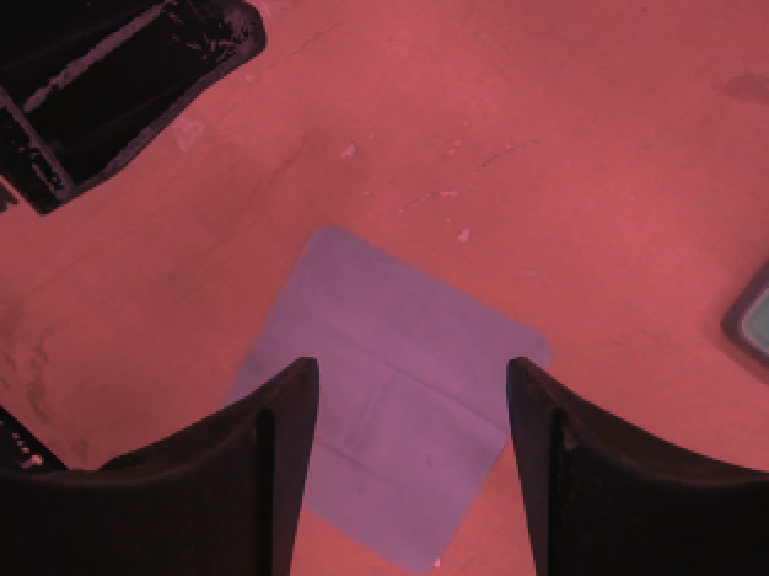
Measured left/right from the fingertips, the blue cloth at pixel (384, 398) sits 1.5 centimeters left.
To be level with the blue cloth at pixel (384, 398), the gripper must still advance 4.5 centimeters.
